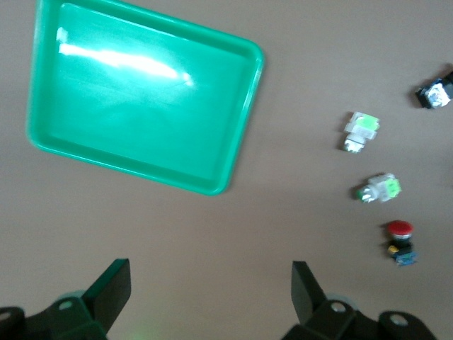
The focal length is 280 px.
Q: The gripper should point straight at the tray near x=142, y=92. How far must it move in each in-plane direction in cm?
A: left 13.1 centimetres and up 16.8 centimetres
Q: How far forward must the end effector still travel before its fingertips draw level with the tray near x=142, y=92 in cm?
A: 29.9 centimetres
